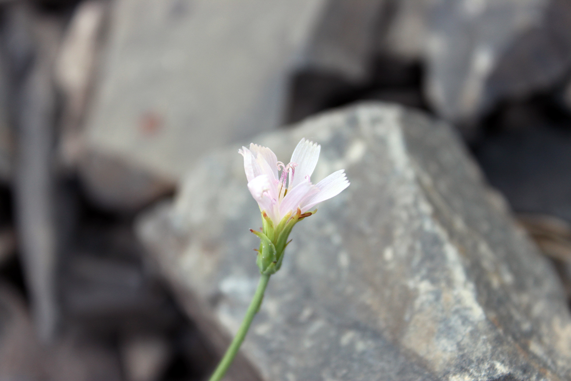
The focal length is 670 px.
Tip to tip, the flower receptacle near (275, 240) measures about 1.1 centimeters.
